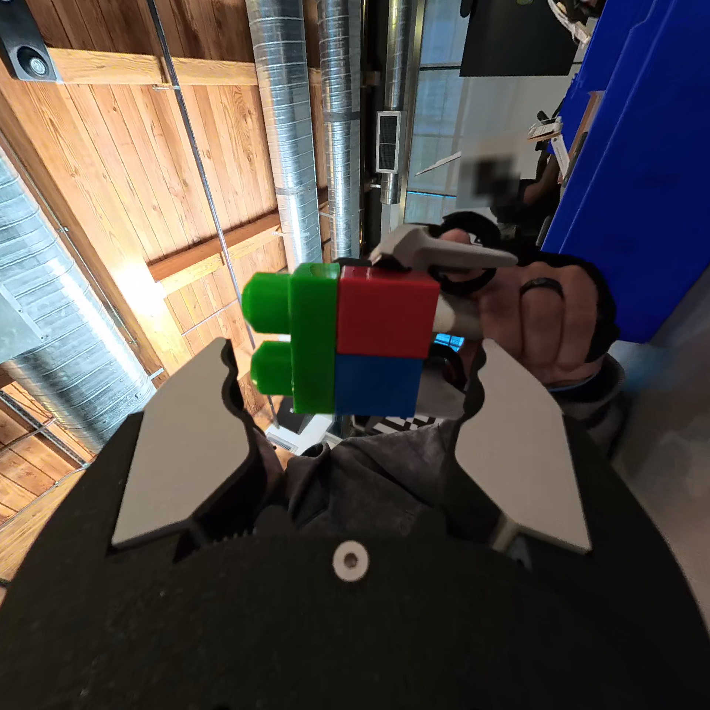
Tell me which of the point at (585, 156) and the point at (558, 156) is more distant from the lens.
The point at (558, 156) is more distant.
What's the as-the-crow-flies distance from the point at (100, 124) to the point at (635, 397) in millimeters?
~2967 mm
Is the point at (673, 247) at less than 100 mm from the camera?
Nope
